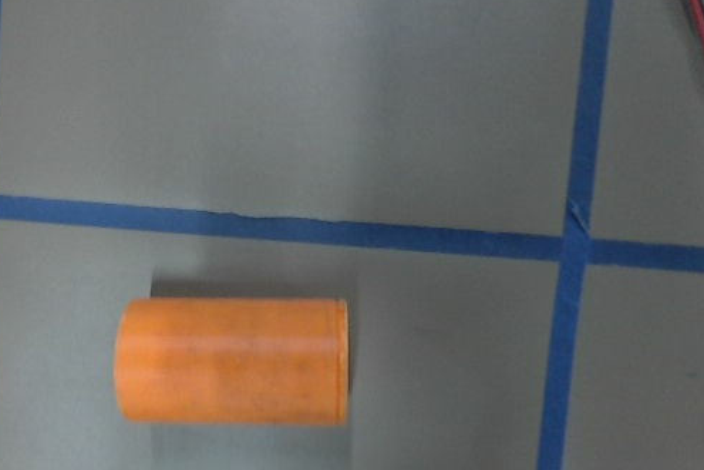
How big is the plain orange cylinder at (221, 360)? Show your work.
Physical span ~ 8.2 cm
Edges: (115, 359), (347, 362)
Span in the image = sqrt((347 - 115)**2 + (362 - 359)**2) = 232 px
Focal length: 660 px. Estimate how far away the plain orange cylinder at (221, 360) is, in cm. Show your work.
Distance from the camera = focal length * physical span / span in the image = 660 * 8.2 / 232 = 23.3 cm
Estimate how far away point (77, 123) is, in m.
0.268
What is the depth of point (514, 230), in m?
0.260
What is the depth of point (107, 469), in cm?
27.8
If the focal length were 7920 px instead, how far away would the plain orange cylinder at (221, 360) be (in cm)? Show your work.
Distance from the camera = focal length * physical span / span in the image = 7920 * 8.2 / 232 = 279.9 cm
